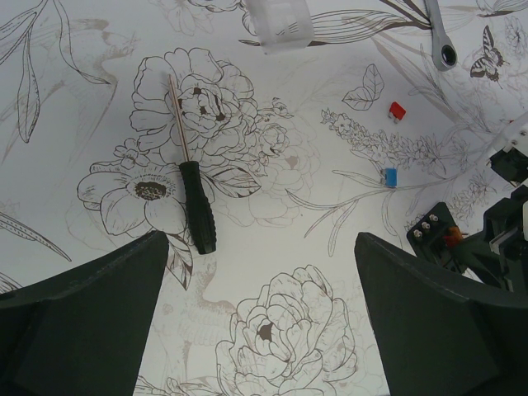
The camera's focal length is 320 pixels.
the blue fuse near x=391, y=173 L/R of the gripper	right
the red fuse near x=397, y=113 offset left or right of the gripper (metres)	right: 0.154
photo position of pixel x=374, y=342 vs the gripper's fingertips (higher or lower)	lower
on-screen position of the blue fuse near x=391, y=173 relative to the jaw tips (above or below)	above
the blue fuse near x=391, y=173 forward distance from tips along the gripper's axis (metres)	0.161
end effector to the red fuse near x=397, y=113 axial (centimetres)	22.1
